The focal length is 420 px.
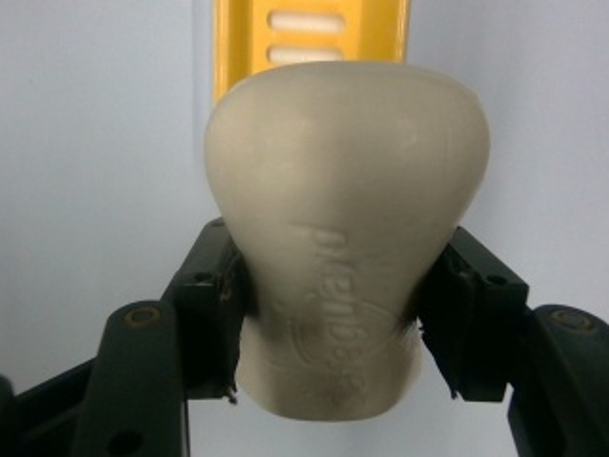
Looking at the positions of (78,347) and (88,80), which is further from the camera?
(78,347)

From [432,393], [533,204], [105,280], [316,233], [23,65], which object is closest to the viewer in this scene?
[316,233]

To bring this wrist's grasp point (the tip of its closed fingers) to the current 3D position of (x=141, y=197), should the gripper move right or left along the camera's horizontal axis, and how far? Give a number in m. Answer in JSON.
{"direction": "left", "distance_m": 0.099}

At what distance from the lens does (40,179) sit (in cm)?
22.7

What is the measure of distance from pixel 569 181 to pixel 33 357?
360mm

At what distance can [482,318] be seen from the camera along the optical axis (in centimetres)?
7.2

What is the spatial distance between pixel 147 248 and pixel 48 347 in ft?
0.293

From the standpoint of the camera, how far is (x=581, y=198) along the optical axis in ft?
0.916

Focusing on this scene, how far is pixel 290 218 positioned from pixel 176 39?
19.9 centimetres

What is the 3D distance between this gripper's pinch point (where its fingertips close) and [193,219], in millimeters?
150

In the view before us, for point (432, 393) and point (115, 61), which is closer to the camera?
point (115, 61)

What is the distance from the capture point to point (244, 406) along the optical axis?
0.912 ft

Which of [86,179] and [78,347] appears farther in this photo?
[78,347]

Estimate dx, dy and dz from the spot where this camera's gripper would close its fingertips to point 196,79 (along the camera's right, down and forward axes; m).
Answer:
(-0.064, -0.089, 0.114)

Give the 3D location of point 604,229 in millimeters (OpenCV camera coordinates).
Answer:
(203, 1, 287)

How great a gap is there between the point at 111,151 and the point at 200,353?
19.8cm

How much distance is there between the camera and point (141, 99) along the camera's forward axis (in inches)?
8.87

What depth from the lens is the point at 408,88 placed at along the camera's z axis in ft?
0.198

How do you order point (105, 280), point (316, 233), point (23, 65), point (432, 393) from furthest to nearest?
point (432, 393)
point (105, 280)
point (23, 65)
point (316, 233)

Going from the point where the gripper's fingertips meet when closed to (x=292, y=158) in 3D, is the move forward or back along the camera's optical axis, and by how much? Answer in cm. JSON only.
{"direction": "back", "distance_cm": 5.4}

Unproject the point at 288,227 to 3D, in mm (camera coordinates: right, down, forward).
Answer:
(-3, 0, 64)

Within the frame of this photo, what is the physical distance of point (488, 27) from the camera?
9.64 inches

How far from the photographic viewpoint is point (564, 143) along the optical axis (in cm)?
26.9

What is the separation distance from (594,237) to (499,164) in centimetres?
9.0

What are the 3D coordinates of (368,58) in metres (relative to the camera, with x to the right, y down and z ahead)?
(0.034, -0.091, 0.222)

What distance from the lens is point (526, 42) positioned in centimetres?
25.0

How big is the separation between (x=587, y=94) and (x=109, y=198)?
0.978 ft
